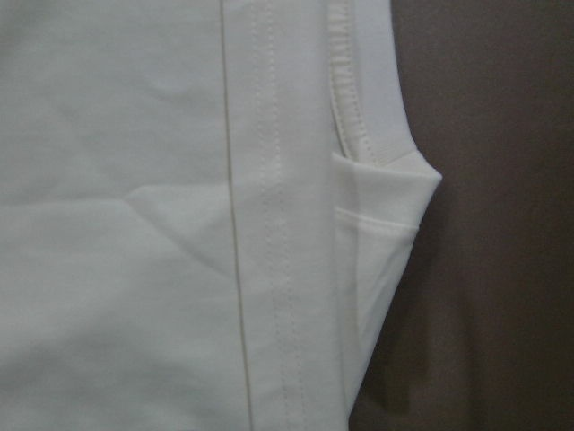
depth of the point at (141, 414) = 15.7 centimetres
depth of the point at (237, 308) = 16.0 centimetres
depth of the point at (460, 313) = 16.7 centimetres
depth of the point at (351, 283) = 16.3 centimetres
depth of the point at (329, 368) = 16.1 centimetres
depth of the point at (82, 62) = 15.6 centimetres
